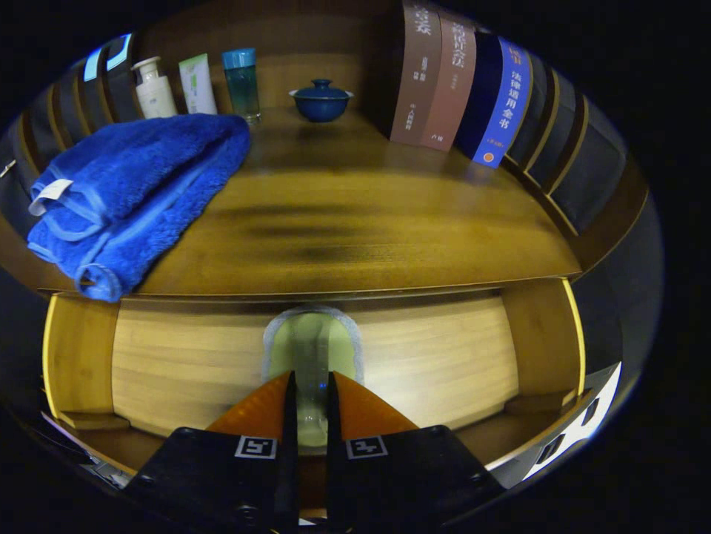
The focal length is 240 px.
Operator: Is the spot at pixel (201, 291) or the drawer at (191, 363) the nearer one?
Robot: spot at pixel (201, 291)
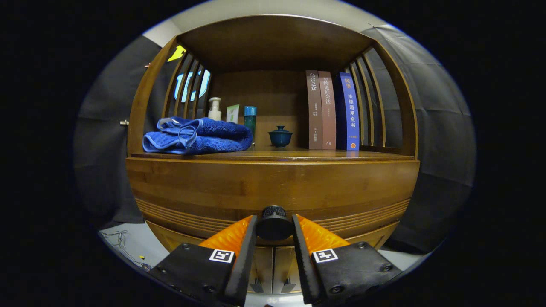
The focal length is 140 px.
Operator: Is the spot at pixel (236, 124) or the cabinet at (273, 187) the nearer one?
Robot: cabinet at (273, 187)
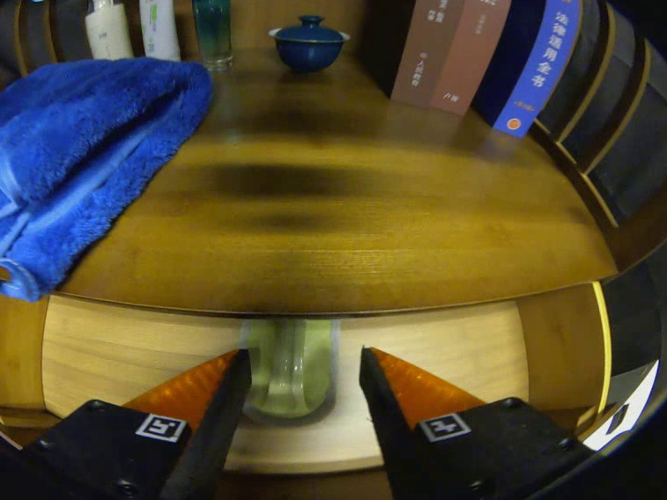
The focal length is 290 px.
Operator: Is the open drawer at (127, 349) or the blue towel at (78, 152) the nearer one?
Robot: blue towel
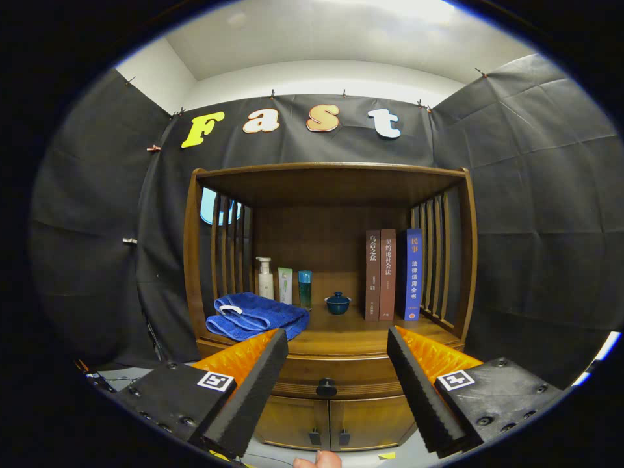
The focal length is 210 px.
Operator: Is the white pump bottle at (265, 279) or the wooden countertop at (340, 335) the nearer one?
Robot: wooden countertop
